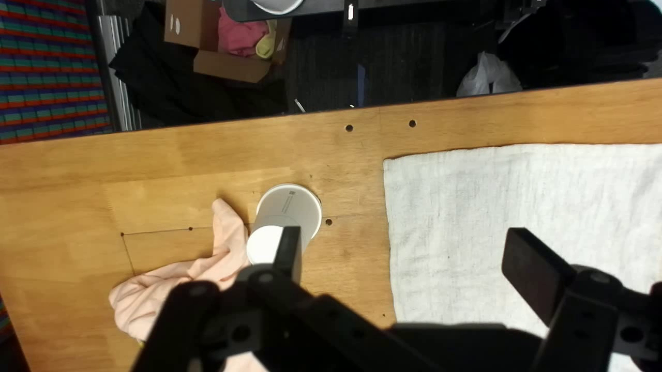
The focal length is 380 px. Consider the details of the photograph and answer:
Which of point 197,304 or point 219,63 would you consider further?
point 219,63

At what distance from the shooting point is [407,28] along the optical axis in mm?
1359

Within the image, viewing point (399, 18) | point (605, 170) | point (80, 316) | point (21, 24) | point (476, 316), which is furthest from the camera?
point (399, 18)

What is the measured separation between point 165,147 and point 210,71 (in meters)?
0.770

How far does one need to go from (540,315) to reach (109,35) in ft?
4.987

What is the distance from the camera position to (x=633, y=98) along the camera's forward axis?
0.457 m

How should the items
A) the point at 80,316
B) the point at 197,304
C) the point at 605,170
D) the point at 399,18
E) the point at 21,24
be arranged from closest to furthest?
the point at 197,304
the point at 605,170
the point at 80,316
the point at 21,24
the point at 399,18

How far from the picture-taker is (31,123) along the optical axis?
100.2 cm

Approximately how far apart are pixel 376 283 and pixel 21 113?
101.6 centimetres

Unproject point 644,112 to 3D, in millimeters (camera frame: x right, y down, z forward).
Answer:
(379, -92, 461)

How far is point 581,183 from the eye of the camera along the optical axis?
1.600 ft

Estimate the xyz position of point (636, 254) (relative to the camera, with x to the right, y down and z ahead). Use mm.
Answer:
(405, 89, 506)

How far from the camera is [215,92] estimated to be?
4.248 ft

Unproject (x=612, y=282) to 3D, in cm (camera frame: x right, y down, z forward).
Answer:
(8.3, 2.8, 11.3)

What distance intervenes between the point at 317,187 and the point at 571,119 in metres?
0.331

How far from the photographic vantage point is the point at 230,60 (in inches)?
47.19

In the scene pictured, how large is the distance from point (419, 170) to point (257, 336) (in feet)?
1.362

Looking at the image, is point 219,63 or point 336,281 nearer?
point 336,281

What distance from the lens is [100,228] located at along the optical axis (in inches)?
22.10

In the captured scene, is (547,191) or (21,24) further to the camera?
(21,24)

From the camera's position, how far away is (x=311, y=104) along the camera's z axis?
4.741 ft

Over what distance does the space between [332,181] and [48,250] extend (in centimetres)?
44.8

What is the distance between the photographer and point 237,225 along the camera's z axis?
0.516m
